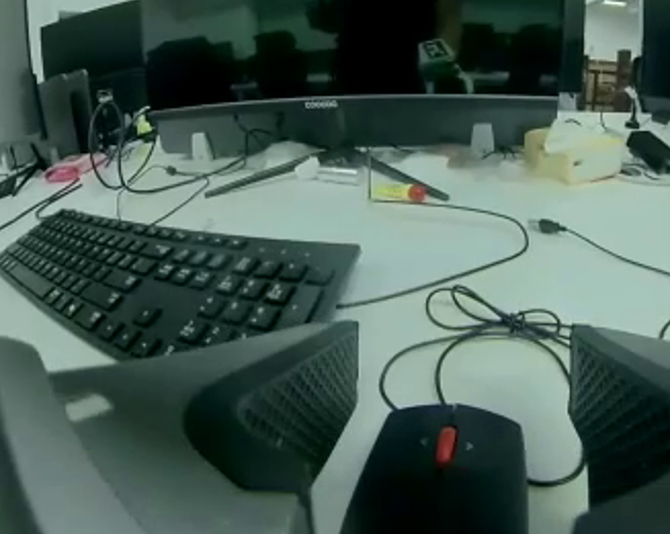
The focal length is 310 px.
In camera coordinates, the point at <421, 121> has a depth of forty-five centimetres.
Seen from the camera, the point at <335, 136> lies at a depth of fifty-one centimetres.
The depth of the point at <488, 344> is sixteen centimetres.
A string stretched from the point at <421, 121> to the point at <416, 140> would measure three centimetres.
The distance from the point at <582, 3> to the point at <322, 160> is sixty-nine centimetres.
Looking at the point at <416, 140> and the point at <623, 41>, the camera sits closer to the point at <416, 140>.
As the crow flies, the point at <335, 136> to the point at <488, 344> is forty-four centimetres.
The camera is separated from the point at <322, 160> by forty-five centimetres.
